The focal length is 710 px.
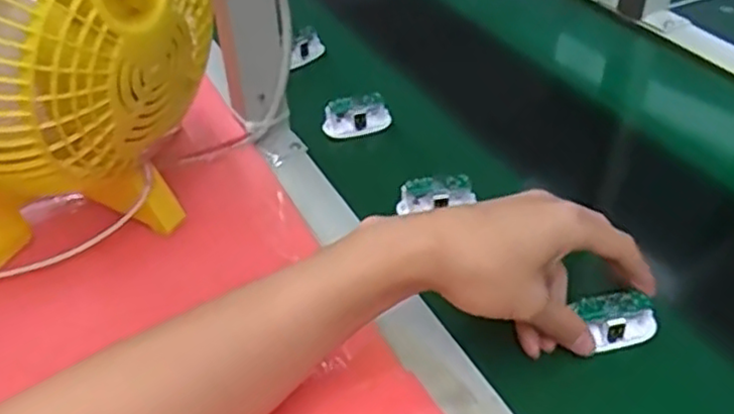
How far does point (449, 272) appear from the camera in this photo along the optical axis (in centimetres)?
37.4

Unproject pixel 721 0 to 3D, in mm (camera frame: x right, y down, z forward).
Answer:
(382, -222, 765)

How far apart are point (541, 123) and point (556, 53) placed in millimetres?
152

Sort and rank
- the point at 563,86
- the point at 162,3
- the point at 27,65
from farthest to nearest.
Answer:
the point at 563,86 → the point at 162,3 → the point at 27,65

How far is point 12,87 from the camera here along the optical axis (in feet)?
1.187

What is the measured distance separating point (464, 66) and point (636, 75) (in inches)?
33.95

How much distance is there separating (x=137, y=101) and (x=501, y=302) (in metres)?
0.236

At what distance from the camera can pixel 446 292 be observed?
0.379 meters

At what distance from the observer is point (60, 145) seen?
0.389m

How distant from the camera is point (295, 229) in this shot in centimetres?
51.7

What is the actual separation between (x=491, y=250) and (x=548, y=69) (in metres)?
1.179

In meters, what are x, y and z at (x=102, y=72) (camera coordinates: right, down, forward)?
(-0.142, -0.072, 0.381)

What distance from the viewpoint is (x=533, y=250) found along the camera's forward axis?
15.27 inches

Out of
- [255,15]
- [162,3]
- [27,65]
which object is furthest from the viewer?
[255,15]

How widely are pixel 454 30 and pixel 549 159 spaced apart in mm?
384

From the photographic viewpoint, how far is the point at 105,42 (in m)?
0.375

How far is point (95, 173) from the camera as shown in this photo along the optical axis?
424 mm

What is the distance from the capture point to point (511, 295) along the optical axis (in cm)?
39.1

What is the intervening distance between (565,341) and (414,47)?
4.485 ft

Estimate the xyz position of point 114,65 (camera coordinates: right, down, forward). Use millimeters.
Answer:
(-137, -77, 385)

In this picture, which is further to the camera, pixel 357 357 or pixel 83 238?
pixel 83 238

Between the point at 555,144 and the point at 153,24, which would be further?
the point at 555,144

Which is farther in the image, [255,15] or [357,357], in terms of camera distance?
[255,15]
